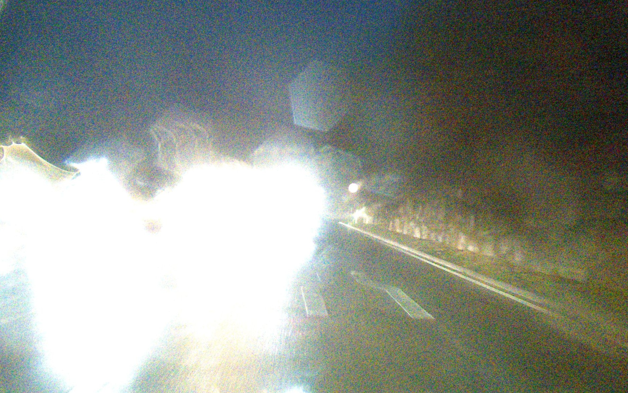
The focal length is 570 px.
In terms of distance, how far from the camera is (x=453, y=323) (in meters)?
7.52

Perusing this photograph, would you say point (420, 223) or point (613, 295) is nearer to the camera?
point (613, 295)

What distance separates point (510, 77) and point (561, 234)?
1736cm

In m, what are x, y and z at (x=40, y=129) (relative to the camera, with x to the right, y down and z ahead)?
(-22.09, -5.13, 46.06)

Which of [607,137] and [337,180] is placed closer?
[607,137]

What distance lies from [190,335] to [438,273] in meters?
7.70

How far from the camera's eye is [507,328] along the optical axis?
7.26m

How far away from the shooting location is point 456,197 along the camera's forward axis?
17870 millimetres

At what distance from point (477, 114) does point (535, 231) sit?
16.4 meters

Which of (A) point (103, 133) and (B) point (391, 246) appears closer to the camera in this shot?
(B) point (391, 246)

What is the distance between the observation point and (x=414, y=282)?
10.9 metres

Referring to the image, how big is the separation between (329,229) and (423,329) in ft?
110

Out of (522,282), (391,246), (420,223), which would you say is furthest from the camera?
(420,223)

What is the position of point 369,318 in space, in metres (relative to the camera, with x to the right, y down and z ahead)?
(0.76, 1.58, 7.72)

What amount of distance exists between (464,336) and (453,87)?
25701mm

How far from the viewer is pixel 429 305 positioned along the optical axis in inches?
339

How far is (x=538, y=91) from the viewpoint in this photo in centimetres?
2355

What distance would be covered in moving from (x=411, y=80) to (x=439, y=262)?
25060mm

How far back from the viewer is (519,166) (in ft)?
70.7

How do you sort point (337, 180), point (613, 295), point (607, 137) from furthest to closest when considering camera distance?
point (337, 180) > point (607, 137) > point (613, 295)

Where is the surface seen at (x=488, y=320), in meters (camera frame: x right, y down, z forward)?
(2.39, 1.61, 7.75)

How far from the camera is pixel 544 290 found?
9.60 m

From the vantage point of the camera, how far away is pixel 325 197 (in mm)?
40612
